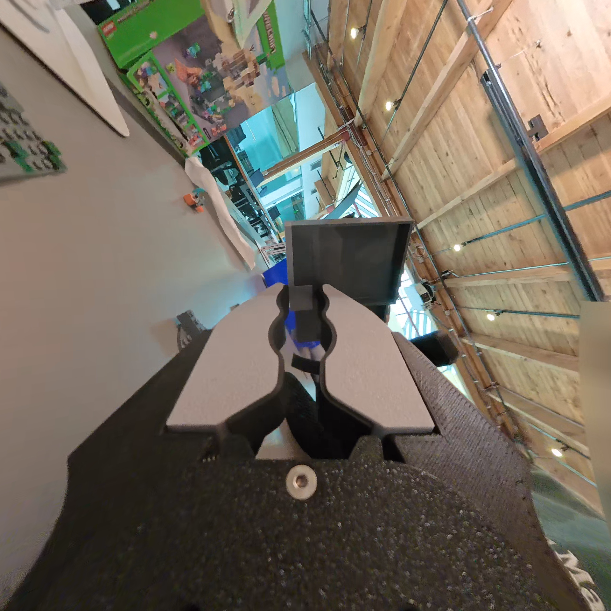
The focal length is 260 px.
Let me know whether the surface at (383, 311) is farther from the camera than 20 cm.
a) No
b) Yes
a

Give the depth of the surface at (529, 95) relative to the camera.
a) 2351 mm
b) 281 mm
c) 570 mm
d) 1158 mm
a

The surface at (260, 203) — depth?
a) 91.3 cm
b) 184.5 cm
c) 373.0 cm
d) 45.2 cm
c

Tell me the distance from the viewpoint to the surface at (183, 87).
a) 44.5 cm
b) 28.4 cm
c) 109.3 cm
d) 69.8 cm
a

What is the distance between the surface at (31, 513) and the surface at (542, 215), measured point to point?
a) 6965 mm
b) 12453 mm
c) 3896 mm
c

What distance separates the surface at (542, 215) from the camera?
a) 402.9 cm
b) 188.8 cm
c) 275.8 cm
c

